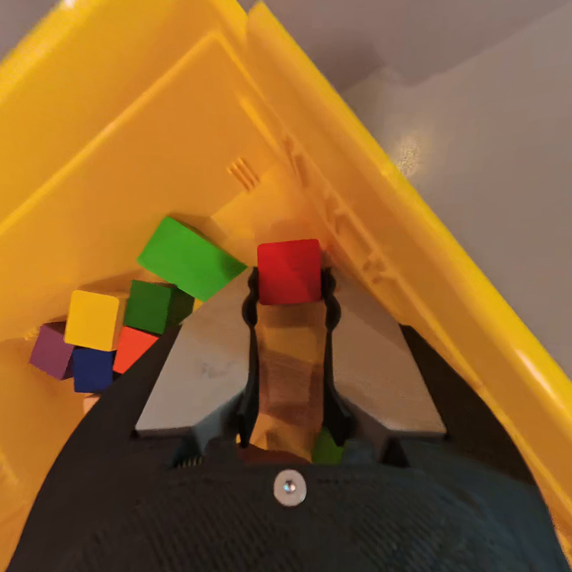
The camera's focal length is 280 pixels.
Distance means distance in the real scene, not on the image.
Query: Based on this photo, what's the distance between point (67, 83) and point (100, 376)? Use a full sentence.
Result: distance from point (67, 83) to point (100, 376) is roughly 13.6 cm
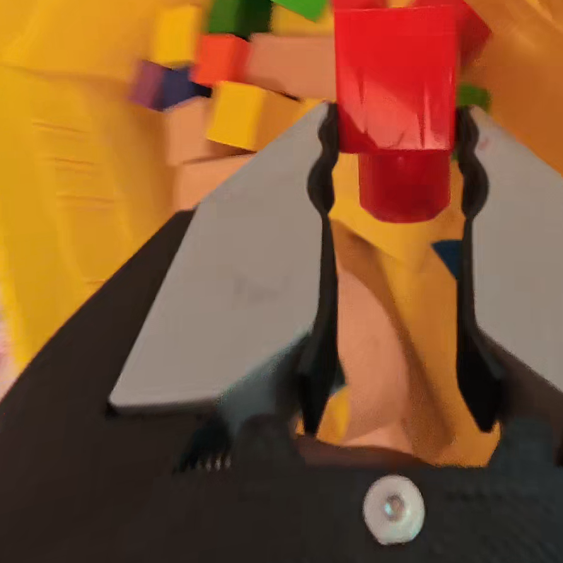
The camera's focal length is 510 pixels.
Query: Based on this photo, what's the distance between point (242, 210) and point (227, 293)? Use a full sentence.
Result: distance from point (242, 210) to point (227, 293) is roughly 2.0 cm
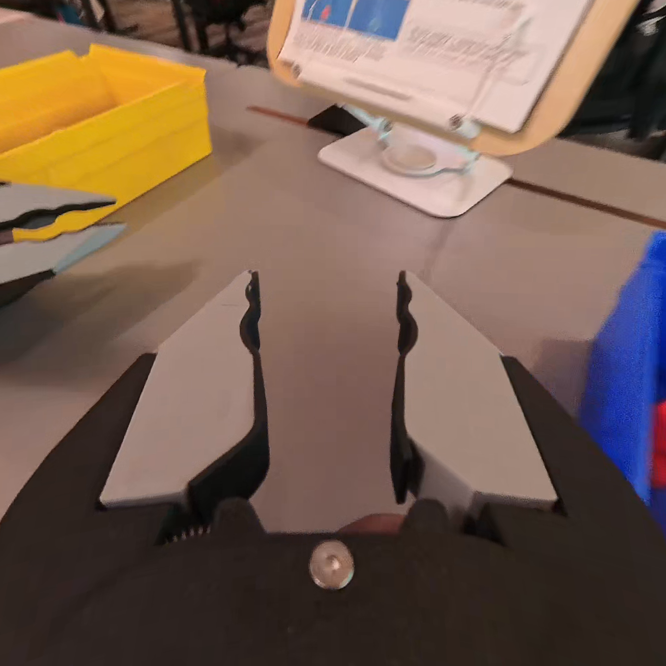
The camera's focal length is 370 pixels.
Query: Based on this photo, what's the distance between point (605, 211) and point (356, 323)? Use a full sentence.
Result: distance from point (605, 211) to point (356, 323) is roughly 34.9 cm
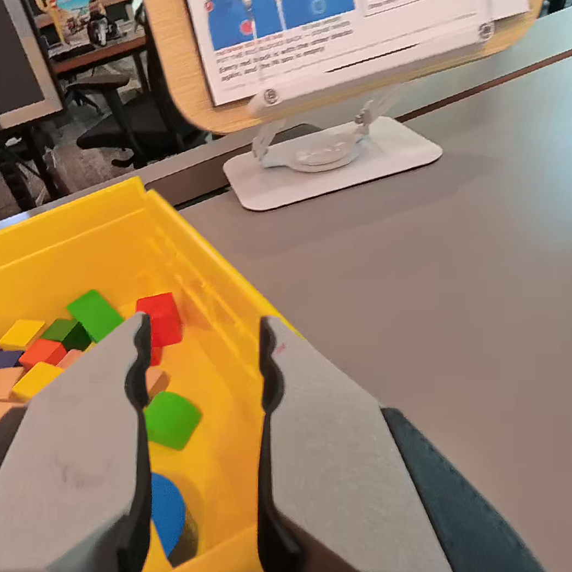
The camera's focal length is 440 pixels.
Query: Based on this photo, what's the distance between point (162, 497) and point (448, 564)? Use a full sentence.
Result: distance from point (162, 497) to point (448, 564) is roughly 17.7 cm
